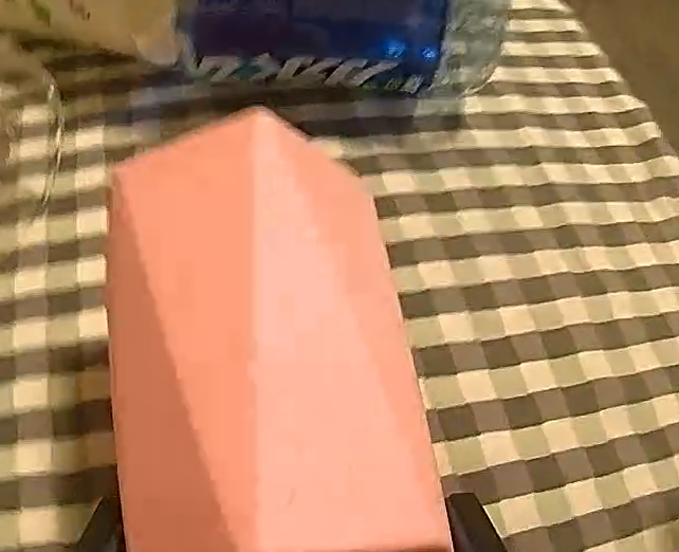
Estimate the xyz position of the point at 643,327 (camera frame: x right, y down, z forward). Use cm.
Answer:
(10.0, 1.5, 19.7)

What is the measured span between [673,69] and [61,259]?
1380 millimetres

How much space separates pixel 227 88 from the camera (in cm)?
23.6

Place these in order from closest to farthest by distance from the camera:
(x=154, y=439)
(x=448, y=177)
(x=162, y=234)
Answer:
(x=154, y=439) < (x=162, y=234) < (x=448, y=177)

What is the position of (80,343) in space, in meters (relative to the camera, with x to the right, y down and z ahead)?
(-0.072, 0.018, 0.171)

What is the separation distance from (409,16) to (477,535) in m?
0.161

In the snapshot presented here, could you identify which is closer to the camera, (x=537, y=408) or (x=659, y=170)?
(x=537, y=408)

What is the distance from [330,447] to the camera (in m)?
0.090

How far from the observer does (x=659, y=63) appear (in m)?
1.220

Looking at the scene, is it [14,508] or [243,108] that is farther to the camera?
[243,108]

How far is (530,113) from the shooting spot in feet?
0.812

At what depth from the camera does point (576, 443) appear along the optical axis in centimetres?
17.2

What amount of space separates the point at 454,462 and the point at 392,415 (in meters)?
0.076

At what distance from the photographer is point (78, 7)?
0.668ft

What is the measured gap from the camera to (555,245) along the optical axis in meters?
0.211

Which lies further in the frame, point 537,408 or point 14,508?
point 537,408

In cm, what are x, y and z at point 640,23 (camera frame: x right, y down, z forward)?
(69.3, -58.9, 130.5)

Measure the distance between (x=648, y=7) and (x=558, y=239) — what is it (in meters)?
1.487

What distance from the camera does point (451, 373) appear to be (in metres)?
0.179

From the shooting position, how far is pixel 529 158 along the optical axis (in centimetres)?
23.3

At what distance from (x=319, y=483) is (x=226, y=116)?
0.170 meters

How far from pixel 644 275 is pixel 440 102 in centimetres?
10.0

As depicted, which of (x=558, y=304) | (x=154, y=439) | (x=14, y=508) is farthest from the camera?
(x=558, y=304)
